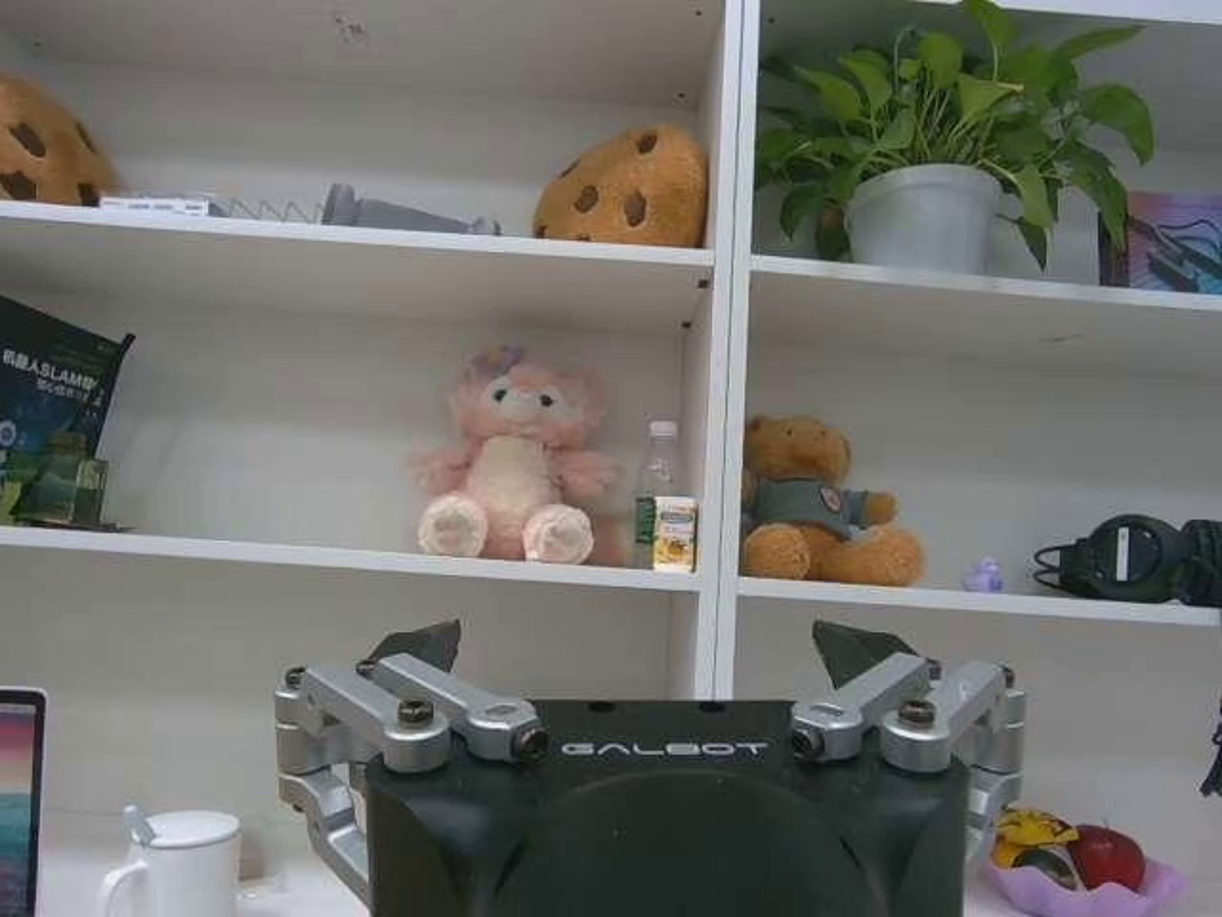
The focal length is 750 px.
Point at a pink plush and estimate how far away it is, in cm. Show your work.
Pixel: (516, 488)
Endpoints: (446, 449), (612, 460)
Apparent span = sqrt((612 - 446)**2 + (460 - 449)**2) = 166 px
True span ~ 19.7 cm
Depth = focal length * true span / apparent span = 750 * 19.7 / 166 = 89.0 cm
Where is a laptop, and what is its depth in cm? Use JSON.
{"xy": [31, 715], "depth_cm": 60.3}
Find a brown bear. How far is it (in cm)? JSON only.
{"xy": [799, 507], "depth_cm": 88.7}
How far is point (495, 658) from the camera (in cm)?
96.7
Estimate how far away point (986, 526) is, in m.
1.029
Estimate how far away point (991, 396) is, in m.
1.052
